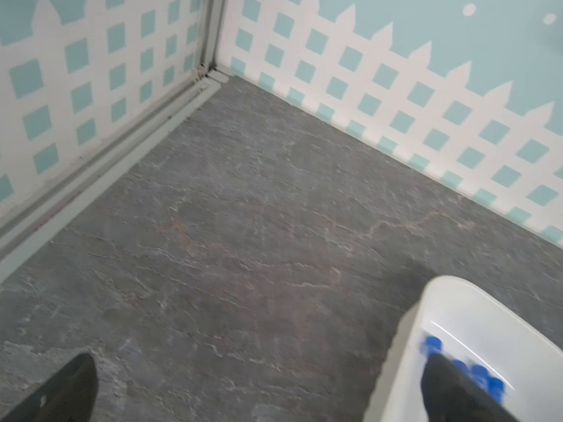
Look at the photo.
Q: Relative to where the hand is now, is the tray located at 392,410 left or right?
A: right
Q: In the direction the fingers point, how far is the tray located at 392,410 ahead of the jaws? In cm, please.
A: 7.5
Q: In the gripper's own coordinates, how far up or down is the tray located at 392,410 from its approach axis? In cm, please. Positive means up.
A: -14.3
